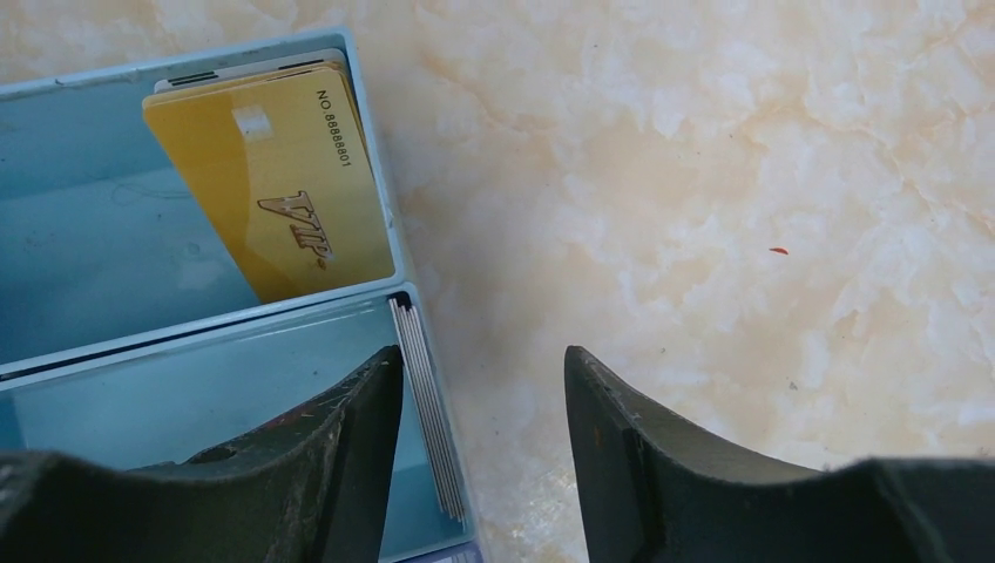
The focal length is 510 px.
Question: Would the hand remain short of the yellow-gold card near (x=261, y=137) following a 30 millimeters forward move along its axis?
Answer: Yes

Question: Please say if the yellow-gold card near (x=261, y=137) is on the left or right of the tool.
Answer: left

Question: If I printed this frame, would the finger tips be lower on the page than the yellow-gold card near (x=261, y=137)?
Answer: Yes

